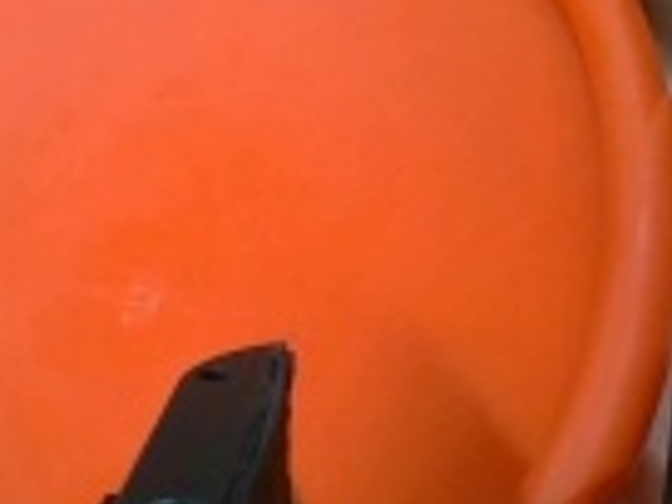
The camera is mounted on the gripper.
Q: depth from camera for the spot at (294, 165)
Roughly is fine. Tell me briefly.
A: Seen from the camera, the spot at (294, 165) lies at a depth of 15cm.
Q: Give the depth of the spot at (457, 462) relative to the camera. Roughly is fine. Tell me briefly.
A: From the viewpoint of this photo, the spot at (457, 462) is 12cm away.
Q: Let me know the depth of the spot at (279, 210). Roughly is fine. Tell me briefly.
A: The spot at (279, 210) sits 15cm from the camera.
Q: Check if the spot at (165, 338) is closer to camera than the spot at (412, 476).
A: No.
Q: Estimate the camera's range to the spot at (46, 348). Roughly is fine. Tell me briefly.
A: Seen from the camera, the spot at (46, 348) lies at a depth of 15cm.
